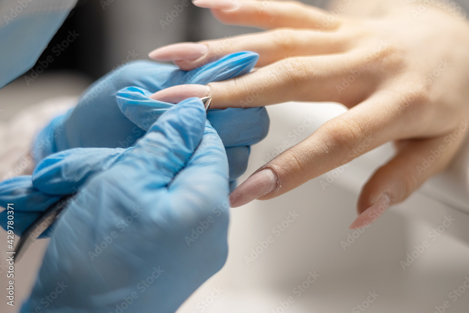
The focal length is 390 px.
Operator: If I drew a straight line from the point at (36, 21) to the metal cuticle nipper at (54, 215), how long would it be? I need it in millimetres. Digits only.
Robot: 82
Operator: dist the point at (212, 186) to the point at (163, 101)? I need it in millimetres. Digits only.
Robot: 52
Operator: Tell me whether the point at (212, 186) is closer to the camera than the metal cuticle nipper at (54, 215). Yes or no?
Robot: Yes
Operator: How far back from the lens is the point at (36, 21)? I need it in millimetres. Digits only.
Robot: 167
Operator: Is the distance from the camera to the point at (434, 262) smaller than the distance from the camera to the point at (163, 101)? Yes or no?
Robot: No
